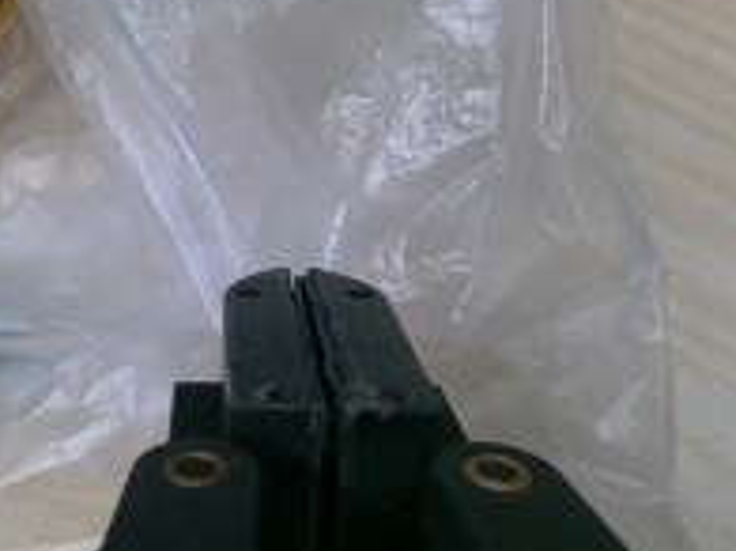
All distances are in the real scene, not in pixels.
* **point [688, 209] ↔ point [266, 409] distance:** 10.0cm
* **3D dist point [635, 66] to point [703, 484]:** 7.3cm
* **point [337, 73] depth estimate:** 13.6cm
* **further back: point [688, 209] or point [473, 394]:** Point [688, 209]
